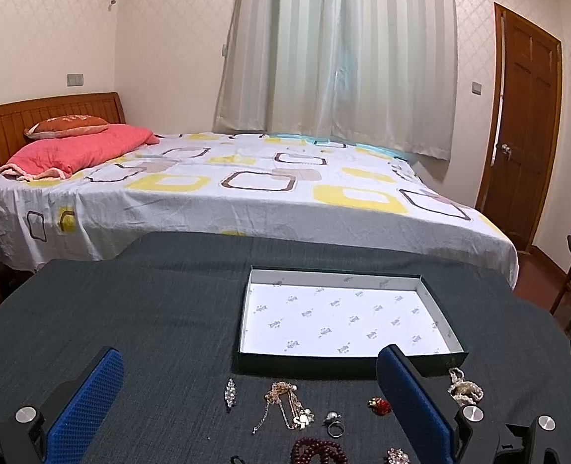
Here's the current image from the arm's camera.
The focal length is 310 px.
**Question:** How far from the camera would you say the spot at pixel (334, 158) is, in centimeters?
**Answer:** ~145.8 centimeters

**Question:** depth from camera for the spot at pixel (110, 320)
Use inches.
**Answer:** ~15.6 inches

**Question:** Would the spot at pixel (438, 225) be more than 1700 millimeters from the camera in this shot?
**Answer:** No

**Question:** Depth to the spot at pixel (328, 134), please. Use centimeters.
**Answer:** ~198.2 centimeters

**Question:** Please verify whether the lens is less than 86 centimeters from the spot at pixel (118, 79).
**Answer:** No

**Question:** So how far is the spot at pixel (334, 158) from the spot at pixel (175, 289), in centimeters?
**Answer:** ~115.4 centimeters

